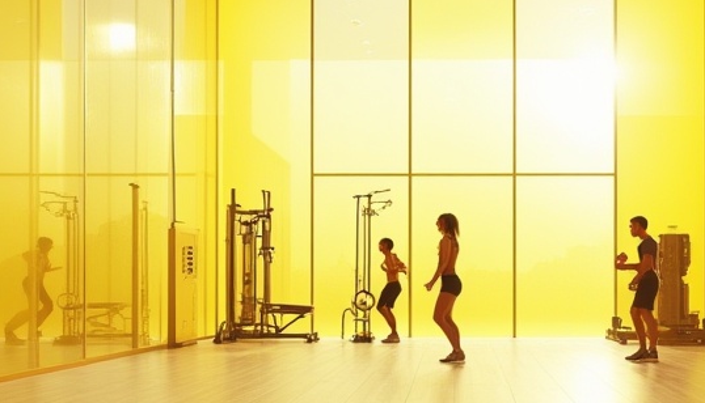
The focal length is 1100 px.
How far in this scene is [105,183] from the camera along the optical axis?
10.7 meters

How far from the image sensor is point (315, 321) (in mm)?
14832

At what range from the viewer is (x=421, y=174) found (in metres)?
14.9

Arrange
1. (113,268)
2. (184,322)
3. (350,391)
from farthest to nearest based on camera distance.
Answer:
(184,322), (113,268), (350,391)

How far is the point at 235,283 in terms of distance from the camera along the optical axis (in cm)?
1419

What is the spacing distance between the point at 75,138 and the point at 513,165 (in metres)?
6.76

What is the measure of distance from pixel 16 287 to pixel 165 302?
4188 millimetres

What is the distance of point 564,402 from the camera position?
691cm

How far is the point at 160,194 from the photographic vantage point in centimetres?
1272

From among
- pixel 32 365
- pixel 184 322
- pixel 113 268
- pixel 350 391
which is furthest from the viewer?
pixel 184 322

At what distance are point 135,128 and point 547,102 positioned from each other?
5866 mm

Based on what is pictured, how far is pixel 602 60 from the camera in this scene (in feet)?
48.8

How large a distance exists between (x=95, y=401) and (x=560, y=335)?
28.2 feet

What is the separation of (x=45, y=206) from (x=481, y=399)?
13.5 ft

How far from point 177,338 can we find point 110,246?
2.45 metres

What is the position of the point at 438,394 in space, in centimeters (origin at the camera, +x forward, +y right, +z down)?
(745, 59, 131)

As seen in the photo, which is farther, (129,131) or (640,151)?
(640,151)

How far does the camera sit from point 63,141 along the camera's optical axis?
31.5ft

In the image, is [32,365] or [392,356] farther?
[392,356]

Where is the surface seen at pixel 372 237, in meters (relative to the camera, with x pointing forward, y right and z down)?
(14.92, 0.29, 0.48)

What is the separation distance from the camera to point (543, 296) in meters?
14.7

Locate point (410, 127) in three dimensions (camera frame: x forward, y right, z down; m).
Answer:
(14.93, 0.81, -1.01)

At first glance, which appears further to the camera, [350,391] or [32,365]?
[32,365]
